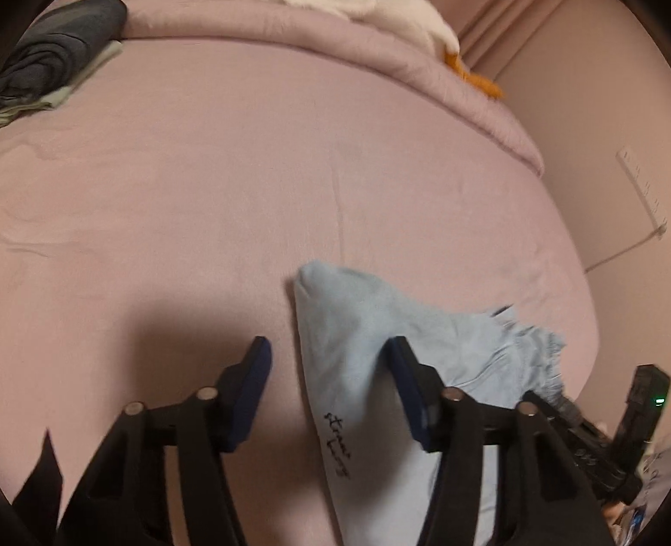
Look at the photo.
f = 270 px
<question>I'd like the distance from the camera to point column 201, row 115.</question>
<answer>19.3 cm</answer>
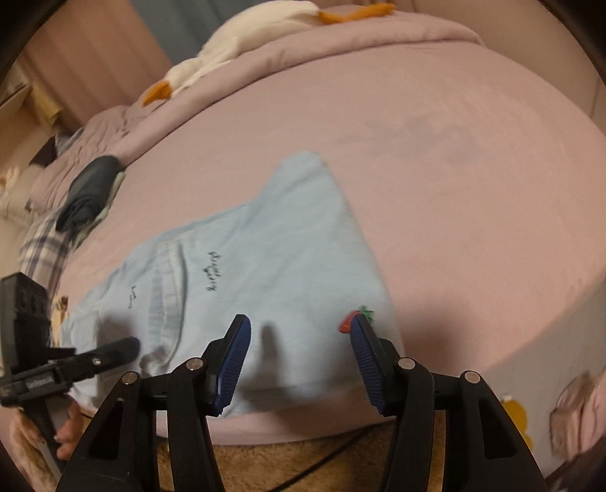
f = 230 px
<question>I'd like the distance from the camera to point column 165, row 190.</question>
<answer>33.3 cm</answer>
